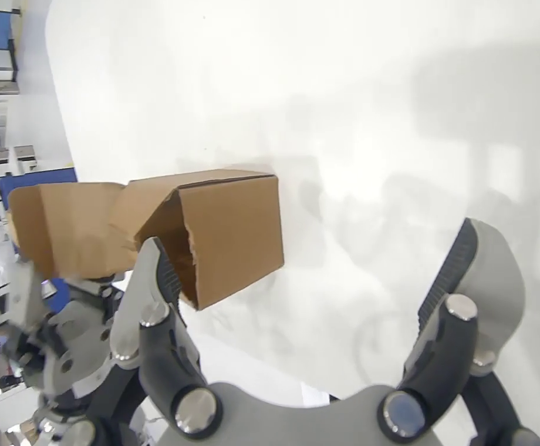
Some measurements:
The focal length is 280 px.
<question>Which one is closer up, the surface at column 164, row 164 or the surface at column 23, row 336?</question>
<answer>the surface at column 23, row 336</answer>
<question>how far away is the surface at column 489, row 382 from the surface at column 487, row 172
Use meters. A rough figure will do.</question>
<answer>around 0.09m</answer>
<question>What is the depth value of the surface at column 489, row 382 in meters? A rough figure will do.</question>
<answer>around 0.07m</answer>
<question>From the camera, how far is the surface at column 487, row 172 in meters? A rough figure will do.</question>
<answer>around 0.12m</answer>
<question>In this picture, how far from the camera is the surface at column 232, row 117 in meters? A rough figure will do.</question>
<answer>around 0.24m</answer>
<question>What depth does the camera see the surface at column 73, row 84 at in meters? A rough figure will do.</question>
<answer>around 0.56m</answer>
<question>How far into the scene is the surface at column 451, row 286, counting from the camera in meters? A rough figure will do.</question>
<answer>around 0.07m</answer>
